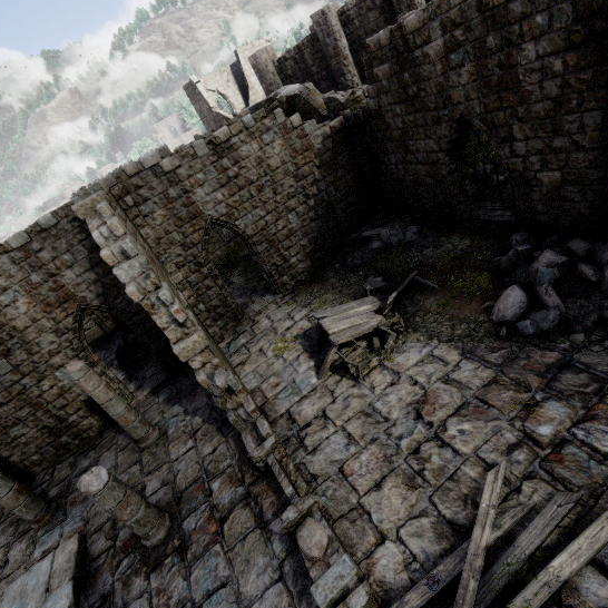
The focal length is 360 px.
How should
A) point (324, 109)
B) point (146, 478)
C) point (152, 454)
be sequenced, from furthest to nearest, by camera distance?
point (324, 109)
point (152, 454)
point (146, 478)

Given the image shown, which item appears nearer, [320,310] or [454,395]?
[454,395]

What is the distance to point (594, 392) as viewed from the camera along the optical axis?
21.2ft

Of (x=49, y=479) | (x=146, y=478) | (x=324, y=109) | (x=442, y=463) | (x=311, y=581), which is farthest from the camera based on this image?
(x=324, y=109)

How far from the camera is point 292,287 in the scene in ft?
49.8

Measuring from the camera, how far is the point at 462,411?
24.0 feet

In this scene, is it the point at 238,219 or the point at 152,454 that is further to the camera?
the point at 238,219

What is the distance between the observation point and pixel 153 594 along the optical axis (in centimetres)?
723

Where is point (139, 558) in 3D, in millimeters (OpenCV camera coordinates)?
(-3640, 5626, 8044)

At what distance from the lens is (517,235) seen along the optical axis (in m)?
9.90

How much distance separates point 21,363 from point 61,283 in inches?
117

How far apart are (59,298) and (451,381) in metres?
12.0

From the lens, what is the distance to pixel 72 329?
11962 mm

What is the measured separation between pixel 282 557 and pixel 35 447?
10.8 m

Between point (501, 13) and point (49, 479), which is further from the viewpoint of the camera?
point (49, 479)

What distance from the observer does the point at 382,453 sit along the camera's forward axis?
739cm

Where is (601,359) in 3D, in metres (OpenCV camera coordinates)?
(5.71, 1.05, 6.86)

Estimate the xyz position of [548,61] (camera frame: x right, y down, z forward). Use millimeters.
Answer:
(5061, -5023, 7250)

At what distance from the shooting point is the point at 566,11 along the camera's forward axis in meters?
6.54

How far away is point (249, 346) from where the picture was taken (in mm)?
12919

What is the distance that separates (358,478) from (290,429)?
2.38m

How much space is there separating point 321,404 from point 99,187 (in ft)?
25.9

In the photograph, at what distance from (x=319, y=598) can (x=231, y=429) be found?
539 centimetres
